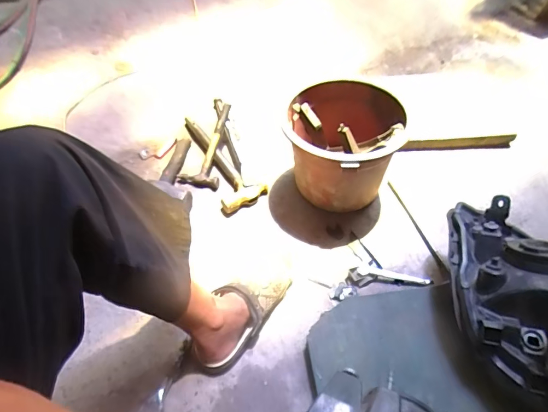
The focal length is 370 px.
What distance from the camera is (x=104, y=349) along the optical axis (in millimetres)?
695

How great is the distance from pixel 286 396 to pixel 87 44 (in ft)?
4.038

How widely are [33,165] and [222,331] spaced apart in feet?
1.288

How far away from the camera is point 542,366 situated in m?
0.527

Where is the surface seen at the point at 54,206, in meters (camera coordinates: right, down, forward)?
(-0.212, 0.000, 0.359)

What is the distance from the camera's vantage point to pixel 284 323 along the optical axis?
0.716 meters

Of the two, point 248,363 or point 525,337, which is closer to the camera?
point 525,337

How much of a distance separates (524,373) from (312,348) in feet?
1.053

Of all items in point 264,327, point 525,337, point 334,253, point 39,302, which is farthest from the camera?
point 334,253

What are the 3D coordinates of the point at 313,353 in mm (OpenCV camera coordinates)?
(70, 263, 661)

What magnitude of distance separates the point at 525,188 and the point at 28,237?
101.4 cm

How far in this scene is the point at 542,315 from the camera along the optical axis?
60.4 centimetres

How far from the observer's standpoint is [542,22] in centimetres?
141.5

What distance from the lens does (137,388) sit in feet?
2.222

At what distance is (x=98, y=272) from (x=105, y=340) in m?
0.321

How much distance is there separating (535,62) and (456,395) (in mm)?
1217

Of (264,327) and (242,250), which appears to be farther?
(242,250)

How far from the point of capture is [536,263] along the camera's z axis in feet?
1.892

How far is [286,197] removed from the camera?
0.896 meters

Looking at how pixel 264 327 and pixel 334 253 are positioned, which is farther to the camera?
pixel 334 253

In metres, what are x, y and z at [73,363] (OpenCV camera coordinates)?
(-0.371, 0.290, 0.685)

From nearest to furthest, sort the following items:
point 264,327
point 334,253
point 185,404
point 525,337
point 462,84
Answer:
point 525,337, point 185,404, point 264,327, point 334,253, point 462,84

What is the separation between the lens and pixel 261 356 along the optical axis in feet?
2.248
